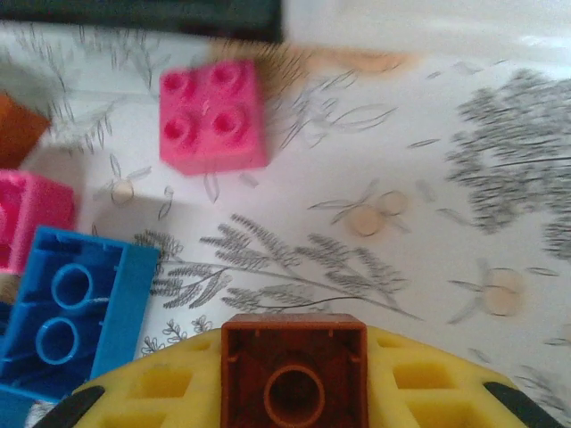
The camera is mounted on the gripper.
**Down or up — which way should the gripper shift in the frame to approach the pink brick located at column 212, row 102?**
Up.

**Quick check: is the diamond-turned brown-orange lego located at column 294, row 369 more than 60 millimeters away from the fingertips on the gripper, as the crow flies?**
No.

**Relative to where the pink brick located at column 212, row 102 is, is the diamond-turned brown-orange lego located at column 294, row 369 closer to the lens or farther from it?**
Closer.

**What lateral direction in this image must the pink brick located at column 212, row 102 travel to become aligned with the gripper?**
Right.

